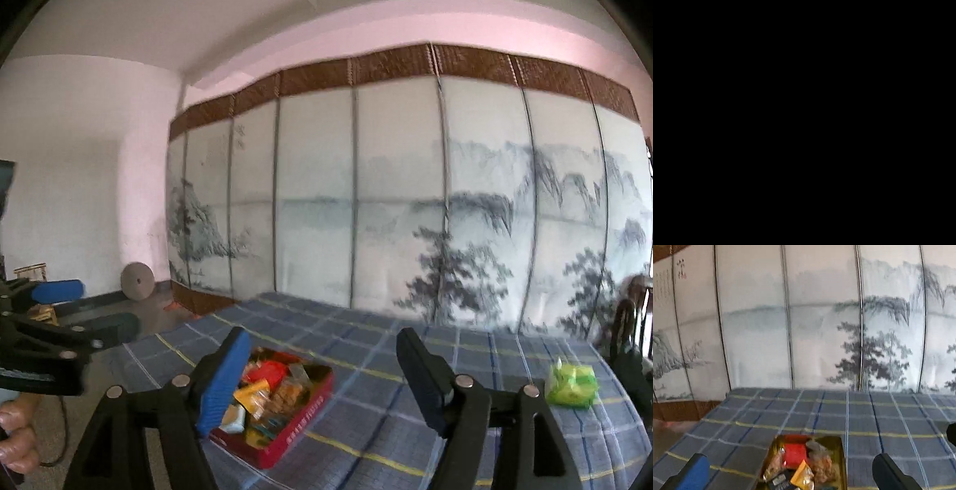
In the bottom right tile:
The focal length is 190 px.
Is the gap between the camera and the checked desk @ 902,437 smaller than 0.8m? Yes.
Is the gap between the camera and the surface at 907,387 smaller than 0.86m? No.
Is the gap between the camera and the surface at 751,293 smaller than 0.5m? No.
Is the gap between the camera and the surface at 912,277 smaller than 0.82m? No.
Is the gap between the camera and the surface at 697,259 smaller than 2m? Yes.
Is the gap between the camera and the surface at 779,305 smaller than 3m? Yes.
